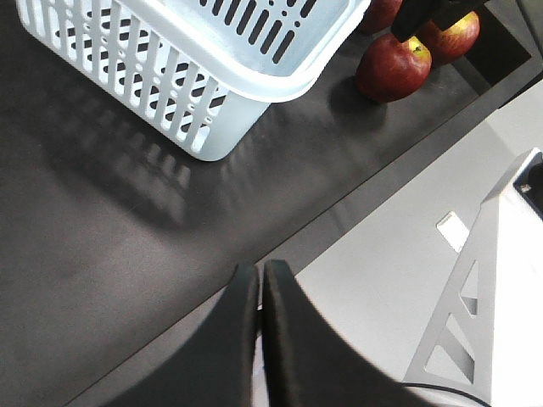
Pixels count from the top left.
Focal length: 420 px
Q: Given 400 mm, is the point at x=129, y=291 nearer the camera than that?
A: yes
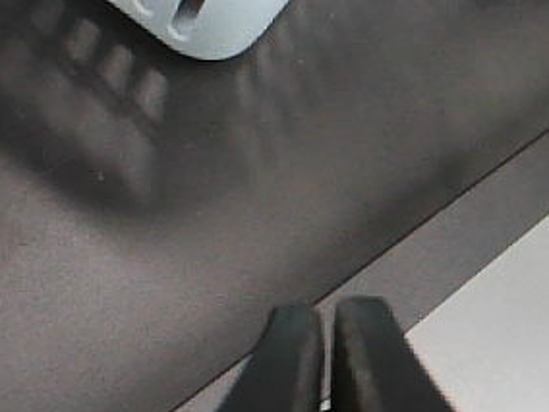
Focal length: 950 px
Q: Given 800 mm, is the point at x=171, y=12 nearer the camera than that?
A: yes
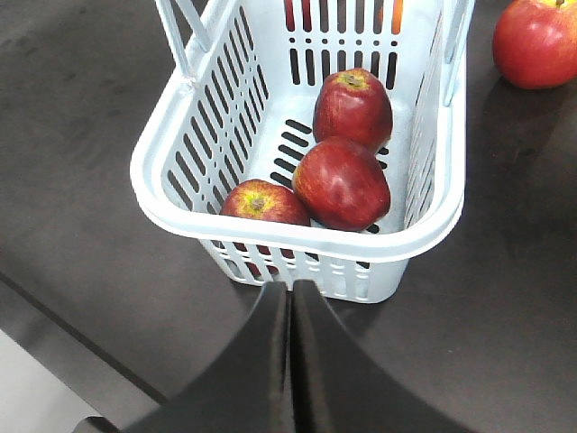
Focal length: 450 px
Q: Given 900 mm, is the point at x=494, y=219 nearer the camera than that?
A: yes
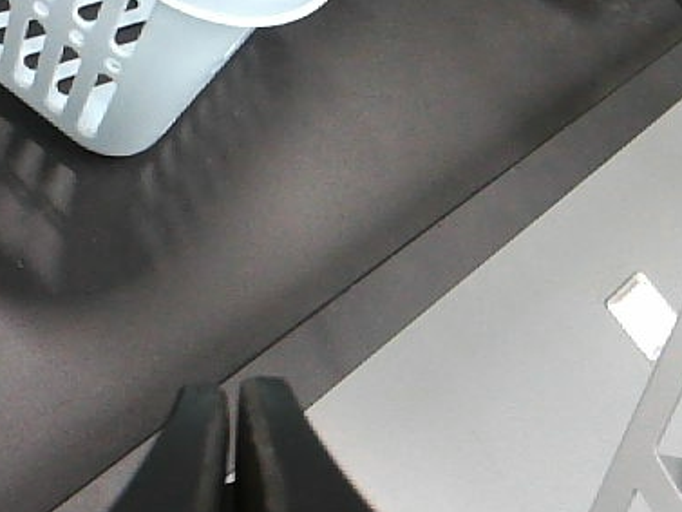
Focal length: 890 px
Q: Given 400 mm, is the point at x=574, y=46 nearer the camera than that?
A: no
